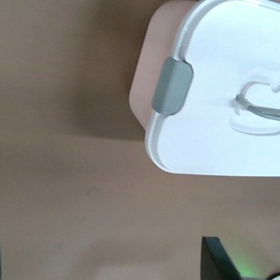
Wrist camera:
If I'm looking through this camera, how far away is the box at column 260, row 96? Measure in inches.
17.7 inches
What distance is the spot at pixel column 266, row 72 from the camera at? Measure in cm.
43.7 centimeters
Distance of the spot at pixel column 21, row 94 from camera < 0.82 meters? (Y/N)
Y
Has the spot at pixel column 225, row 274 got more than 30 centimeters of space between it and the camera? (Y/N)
N
